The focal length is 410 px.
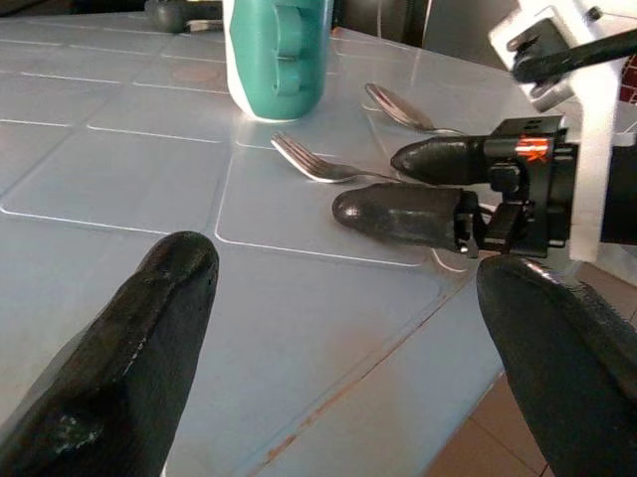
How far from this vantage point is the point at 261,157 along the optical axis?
0.272 m

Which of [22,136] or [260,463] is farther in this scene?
[22,136]

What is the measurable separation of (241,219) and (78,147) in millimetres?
143

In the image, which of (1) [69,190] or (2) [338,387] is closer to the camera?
(2) [338,387]

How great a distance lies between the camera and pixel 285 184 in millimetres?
245

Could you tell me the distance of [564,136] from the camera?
170 millimetres

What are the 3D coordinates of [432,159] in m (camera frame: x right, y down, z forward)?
(0.064, -0.046, 0.235)

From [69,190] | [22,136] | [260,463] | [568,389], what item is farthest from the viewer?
[22,136]

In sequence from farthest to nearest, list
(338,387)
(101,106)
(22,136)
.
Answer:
(101,106), (22,136), (338,387)

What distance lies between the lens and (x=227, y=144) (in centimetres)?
28.4

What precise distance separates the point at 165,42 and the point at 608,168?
1.750ft

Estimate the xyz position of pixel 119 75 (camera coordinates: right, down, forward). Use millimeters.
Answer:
(-201, -162, 398)

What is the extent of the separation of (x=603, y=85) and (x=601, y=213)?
4.7cm

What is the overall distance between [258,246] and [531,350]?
13.8cm

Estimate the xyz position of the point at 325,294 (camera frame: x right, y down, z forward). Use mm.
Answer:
(1, 24, 174)

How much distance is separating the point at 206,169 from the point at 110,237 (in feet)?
0.258

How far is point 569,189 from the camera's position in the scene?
0.535 feet

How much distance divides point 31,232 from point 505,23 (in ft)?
0.775

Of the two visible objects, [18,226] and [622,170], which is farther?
[18,226]

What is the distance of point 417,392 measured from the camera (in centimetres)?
14.1

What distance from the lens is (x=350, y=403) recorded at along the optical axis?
0.135 m

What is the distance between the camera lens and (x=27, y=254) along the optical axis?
18.1cm

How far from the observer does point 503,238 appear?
0.168 meters
